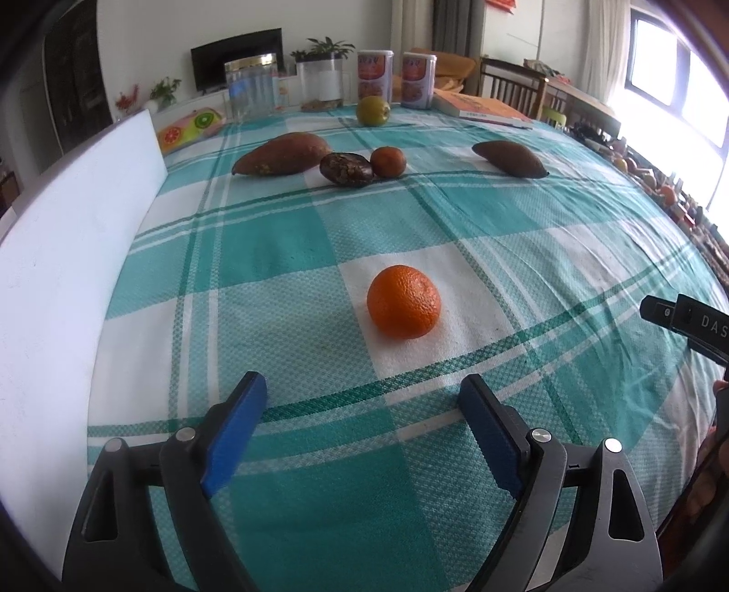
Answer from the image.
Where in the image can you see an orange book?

(x=482, y=108)

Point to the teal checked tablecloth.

(x=282, y=246)

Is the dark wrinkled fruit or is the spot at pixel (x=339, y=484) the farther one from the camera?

The dark wrinkled fruit.

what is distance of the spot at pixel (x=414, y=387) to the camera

115 mm.

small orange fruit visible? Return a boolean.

True

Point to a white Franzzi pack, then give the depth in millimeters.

The camera can't see the white Franzzi pack from here.

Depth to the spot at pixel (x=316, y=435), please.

103 mm.

